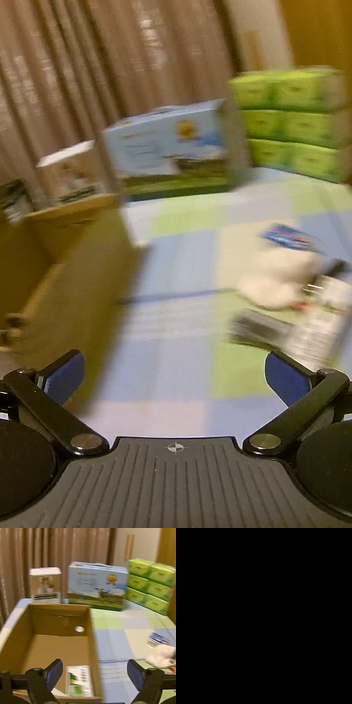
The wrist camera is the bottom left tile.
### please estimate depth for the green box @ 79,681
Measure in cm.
34.2 cm

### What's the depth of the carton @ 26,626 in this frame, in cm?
46.7 cm

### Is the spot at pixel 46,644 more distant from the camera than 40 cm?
yes

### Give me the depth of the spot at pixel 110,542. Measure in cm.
146.0 cm

